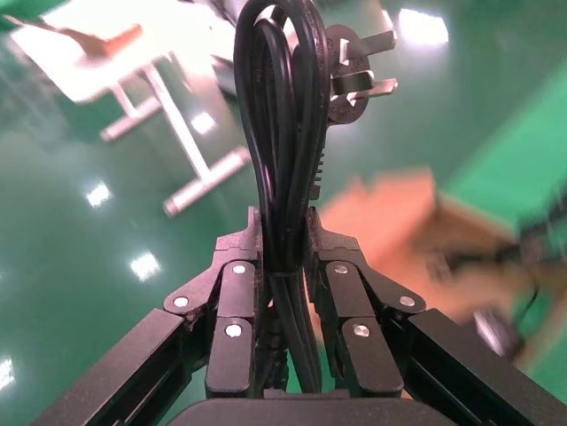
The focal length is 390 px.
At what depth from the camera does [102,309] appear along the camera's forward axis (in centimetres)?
151.0

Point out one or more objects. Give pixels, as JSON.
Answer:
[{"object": "power cord", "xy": [281, 132]}]

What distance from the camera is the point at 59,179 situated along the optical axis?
6.977 feet

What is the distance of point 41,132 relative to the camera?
8.215ft

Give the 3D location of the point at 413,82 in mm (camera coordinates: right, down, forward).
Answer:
(678, -681, 2069)

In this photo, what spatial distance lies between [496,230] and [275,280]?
0.414 m

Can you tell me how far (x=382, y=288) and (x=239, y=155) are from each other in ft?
6.068

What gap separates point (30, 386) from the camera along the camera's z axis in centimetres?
133.5

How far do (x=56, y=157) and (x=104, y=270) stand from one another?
105.8cm

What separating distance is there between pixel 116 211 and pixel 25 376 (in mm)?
809

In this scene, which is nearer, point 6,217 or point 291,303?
point 291,303

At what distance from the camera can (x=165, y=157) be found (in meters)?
2.052

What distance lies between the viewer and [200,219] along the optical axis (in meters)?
1.723

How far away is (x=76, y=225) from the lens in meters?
1.854

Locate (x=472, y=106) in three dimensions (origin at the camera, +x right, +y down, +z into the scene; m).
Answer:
(0.885, -0.497, 1.862)

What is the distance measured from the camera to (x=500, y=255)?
0.481 m

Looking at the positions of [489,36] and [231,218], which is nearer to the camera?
[231,218]

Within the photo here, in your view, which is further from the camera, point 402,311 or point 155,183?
point 155,183
